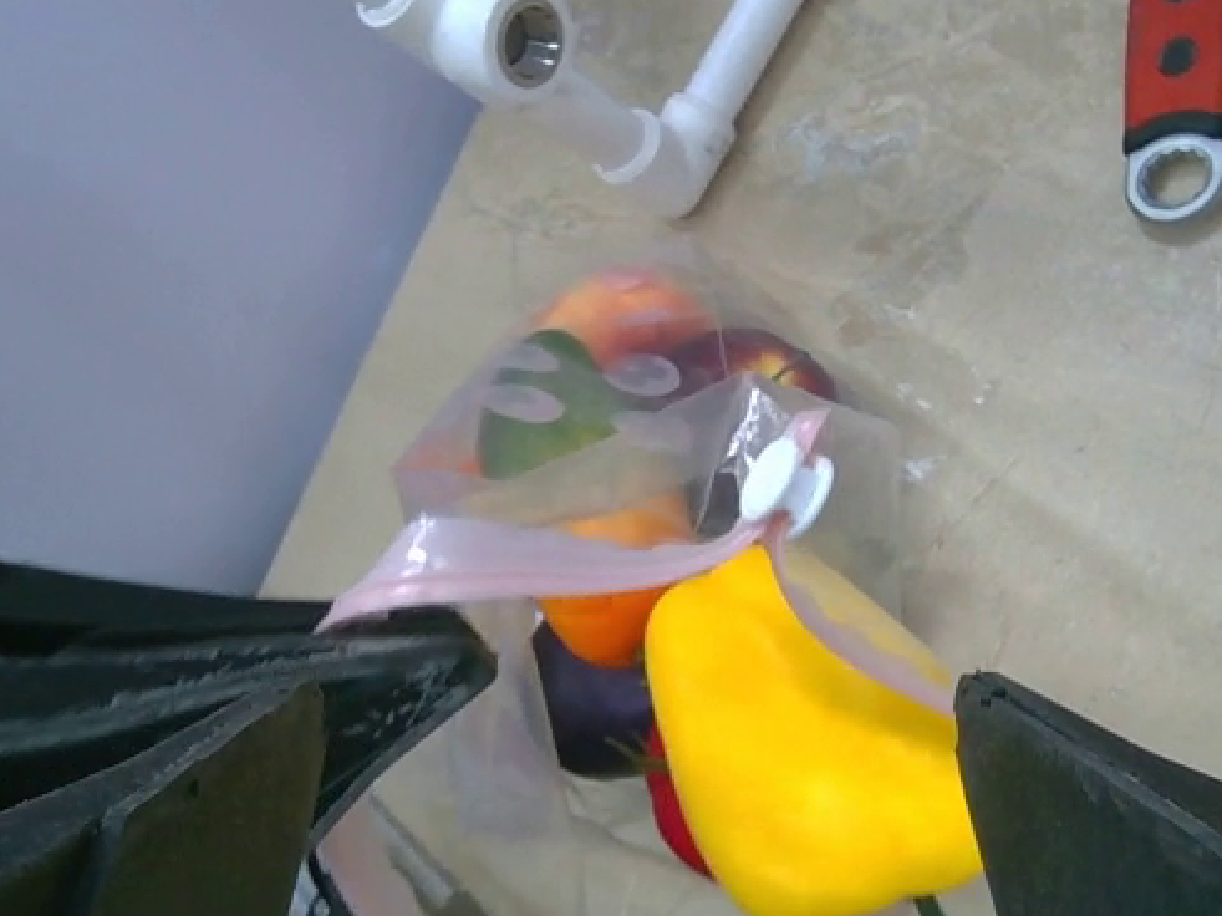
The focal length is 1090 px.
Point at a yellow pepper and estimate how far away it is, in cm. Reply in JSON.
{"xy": [812, 757], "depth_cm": 22.6}
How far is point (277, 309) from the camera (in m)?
0.589
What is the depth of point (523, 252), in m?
0.547
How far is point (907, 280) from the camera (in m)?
0.418
